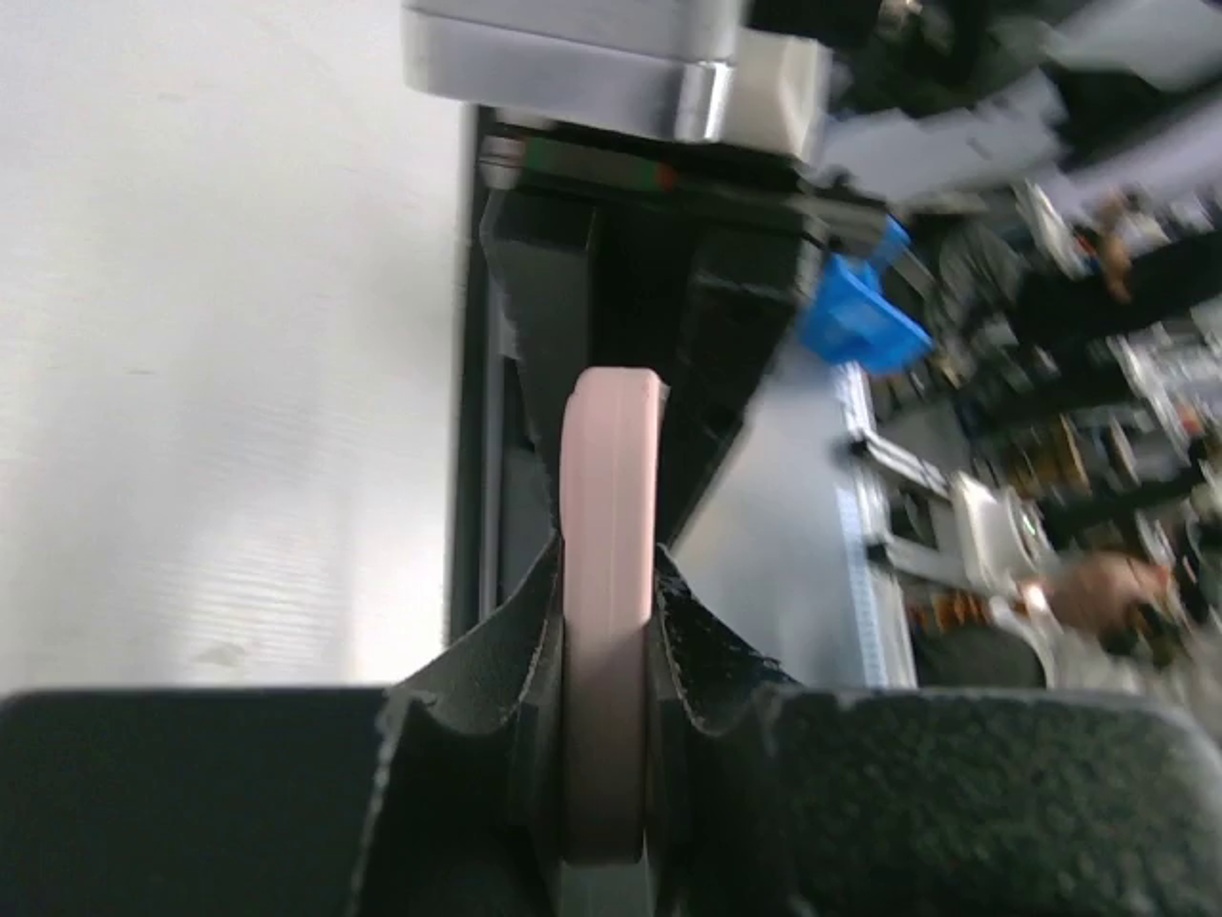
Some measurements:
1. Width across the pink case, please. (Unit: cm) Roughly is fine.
1 cm.
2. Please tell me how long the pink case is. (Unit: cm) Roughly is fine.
7 cm.
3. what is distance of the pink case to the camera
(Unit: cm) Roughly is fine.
11 cm.
